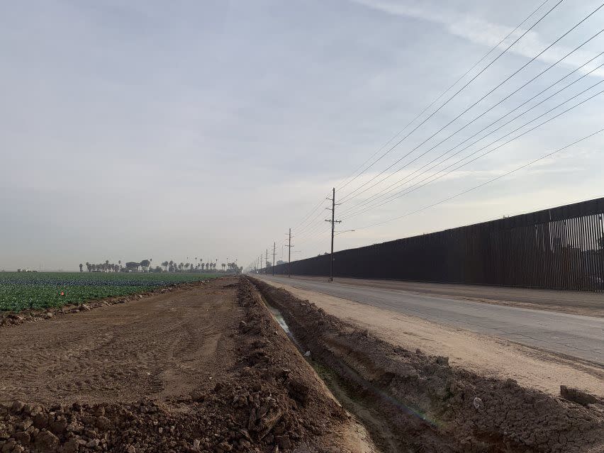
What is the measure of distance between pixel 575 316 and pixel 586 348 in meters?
6.39

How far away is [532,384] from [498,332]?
5.41 meters

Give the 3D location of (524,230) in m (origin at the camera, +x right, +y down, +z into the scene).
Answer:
(15.05, 0.24, 27.09)

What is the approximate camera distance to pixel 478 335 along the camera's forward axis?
32.6ft

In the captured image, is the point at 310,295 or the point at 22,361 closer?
the point at 22,361

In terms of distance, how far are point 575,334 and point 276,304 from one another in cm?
1810

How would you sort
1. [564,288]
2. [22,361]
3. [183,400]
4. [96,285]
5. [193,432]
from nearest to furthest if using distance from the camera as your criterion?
[193,432], [183,400], [22,361], [564,288], [96,285]

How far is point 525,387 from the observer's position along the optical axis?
5082 mm

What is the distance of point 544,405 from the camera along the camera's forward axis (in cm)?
439

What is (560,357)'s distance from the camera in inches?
286

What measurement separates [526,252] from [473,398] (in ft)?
81.6

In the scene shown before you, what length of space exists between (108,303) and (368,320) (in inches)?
650

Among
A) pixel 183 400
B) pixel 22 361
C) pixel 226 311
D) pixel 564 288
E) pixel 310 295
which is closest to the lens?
pixel 183 400

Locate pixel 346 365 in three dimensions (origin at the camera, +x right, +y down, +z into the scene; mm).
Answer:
(954, 2993, 8617)

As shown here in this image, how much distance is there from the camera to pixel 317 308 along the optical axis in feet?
56.0

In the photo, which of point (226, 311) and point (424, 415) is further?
point (226, 311)

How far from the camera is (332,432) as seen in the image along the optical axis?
4883 millimetres

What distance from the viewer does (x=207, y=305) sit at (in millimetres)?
20953

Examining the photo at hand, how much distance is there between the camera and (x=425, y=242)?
42938 millimetres

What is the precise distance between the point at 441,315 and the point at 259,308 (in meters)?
7.94

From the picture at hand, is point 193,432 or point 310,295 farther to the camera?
point 310,295

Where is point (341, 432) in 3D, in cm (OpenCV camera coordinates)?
(49, 258, 501)

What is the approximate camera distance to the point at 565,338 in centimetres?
924
